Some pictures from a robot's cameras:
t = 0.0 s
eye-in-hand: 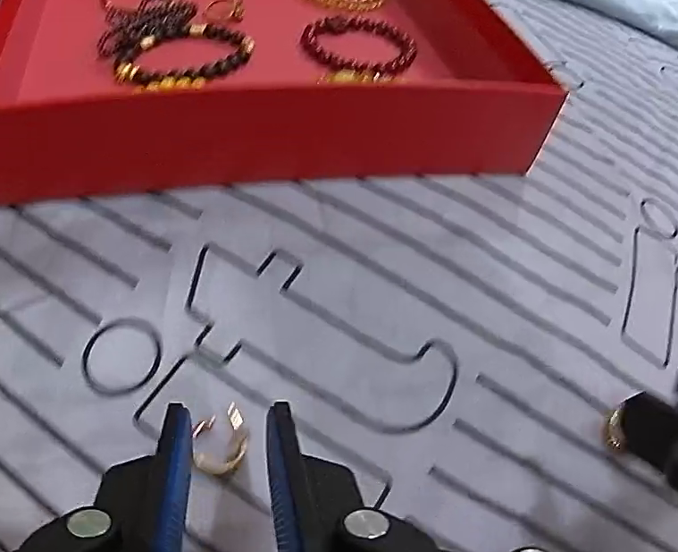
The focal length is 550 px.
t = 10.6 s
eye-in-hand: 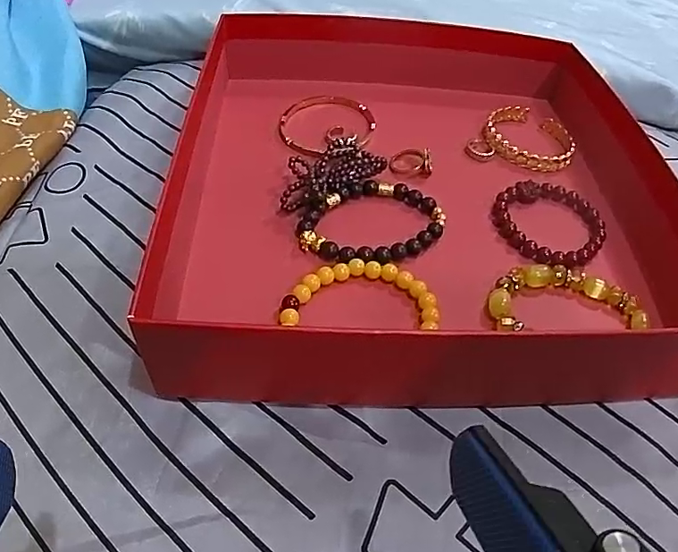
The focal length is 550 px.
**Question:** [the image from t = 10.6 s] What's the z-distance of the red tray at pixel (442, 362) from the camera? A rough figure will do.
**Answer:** 18 centimeters or so.

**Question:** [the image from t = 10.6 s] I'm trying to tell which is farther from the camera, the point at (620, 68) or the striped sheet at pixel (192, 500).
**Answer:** My answer is the point at (620, 68).

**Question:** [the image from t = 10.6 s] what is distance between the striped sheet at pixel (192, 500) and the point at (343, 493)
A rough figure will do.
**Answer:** My estimate is 5 centimeters.

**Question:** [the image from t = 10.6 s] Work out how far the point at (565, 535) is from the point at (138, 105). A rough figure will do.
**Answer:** 33 centimeters or so.

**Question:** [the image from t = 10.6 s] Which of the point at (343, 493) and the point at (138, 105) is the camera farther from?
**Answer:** The point at (138, 105) sits farther back.

